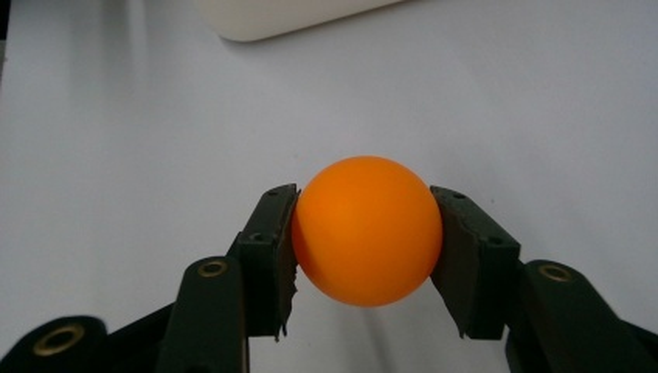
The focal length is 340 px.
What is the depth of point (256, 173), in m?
0.185
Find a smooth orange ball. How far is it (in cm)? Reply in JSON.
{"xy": [367, 218], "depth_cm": 6.6}
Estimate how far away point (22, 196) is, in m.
0.190
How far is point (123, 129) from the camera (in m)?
0.206
